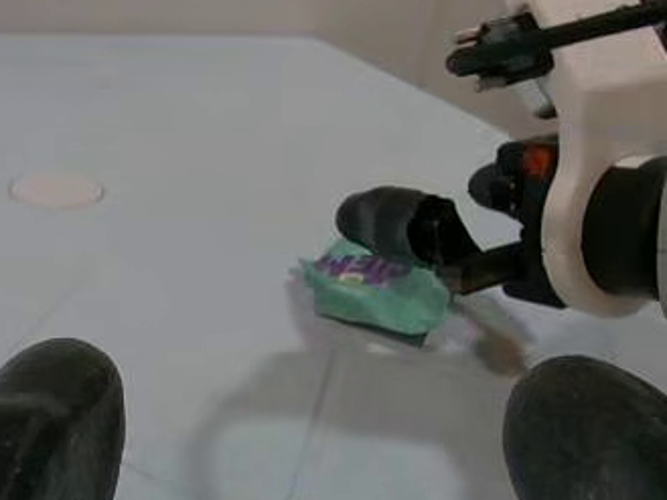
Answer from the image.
In this image, the depth of the spot at pixel (x=315, y=324) is roughly 0.320 m.
In this image, the depth of the spot at pixel (x=76, y=468) is roughly 0.078 m.
In this image, the depth of the spot at pixel (x=597, y=245) is roughly 0.281 m.
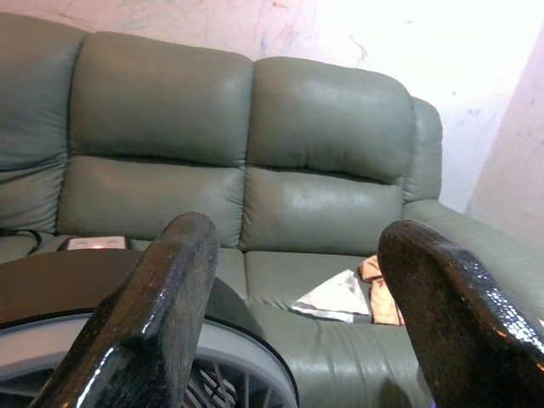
In this image, the depth of the spot at pixel (x=252, y=143) is roughly 1.013 m.
In this image, the depth of the spot at pixel (x=266, y=395) is roughly 0.242 m.
In this image, the depth of the spot at pixel (x=123, y=55) is roughly 0.934 m.
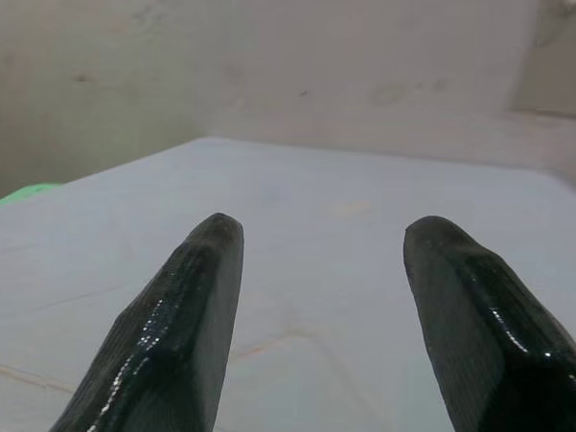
In this image, the depth of the spot at pixel (x=426, y=310) is roughly 0.089 m.
In this image, the depth of the spot at pixel (x=23, y=290) is roughly 0.315 m.
In this image, the depth of the spot at pixel (x=224, y=147) is roughly 0.868 m.
